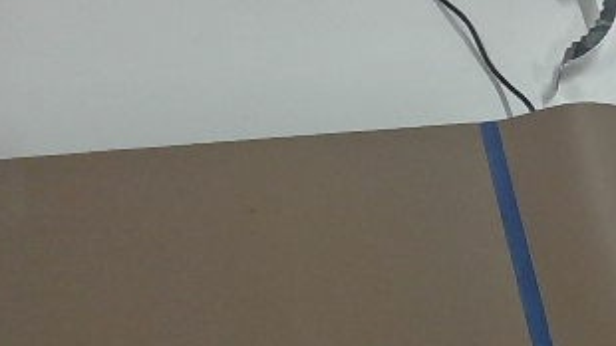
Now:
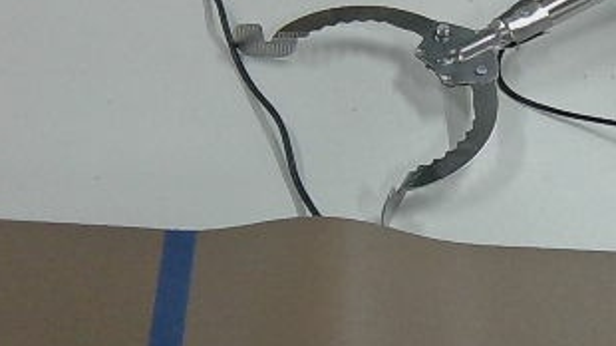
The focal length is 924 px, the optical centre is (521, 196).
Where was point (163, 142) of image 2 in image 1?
[393, 47]
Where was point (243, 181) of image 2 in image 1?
[456, 70]
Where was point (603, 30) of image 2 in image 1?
out of view
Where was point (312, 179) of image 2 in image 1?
[500, 63]
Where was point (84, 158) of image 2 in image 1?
[346, 67]
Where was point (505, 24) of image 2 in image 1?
out of view
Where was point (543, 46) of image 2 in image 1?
out of view
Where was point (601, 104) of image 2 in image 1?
out of view
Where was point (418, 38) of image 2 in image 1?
out of view
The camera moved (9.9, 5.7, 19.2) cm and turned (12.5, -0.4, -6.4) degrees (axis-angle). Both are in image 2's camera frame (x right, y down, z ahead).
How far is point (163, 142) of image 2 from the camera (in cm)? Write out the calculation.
In image 1: (393, 47)
Lens distortion: small
Without the rotation = (393, 47) rotated by (-12.5, 0.4, 6.4) degrees = (407, 237)
Shift in x = 407 - 163 = 244 px
Pixels from centre = 407 - 521 = -114 px
Depth = (focal length * move right - pixels from centre * move ahead) / shift = (924 * 9.9 - (-114) * 19.2) / 244 = (9147.6 - (-2188.8)) / 244 = 11336.4 / 244 = 46.5 cm
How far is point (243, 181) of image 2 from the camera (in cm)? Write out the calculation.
In image 1: (456, 70)
Lens distortion: small
Without the rotation = (456, 70) rotated by (-12.5, 0.4, 6.4) degrees = (466, 266)
Shift in x = 466 - 243 = 223 px
Pixels from centre = 466 - 521 = -55 px
Depth = (focal length * move right - pixels from centre * move ahead) / shift = (924 * 9.9 - (-55) * 19.2) / 223 = (9147.6 - (-1056)) / 223 = 10203.6 / 223 = 45.8 cm
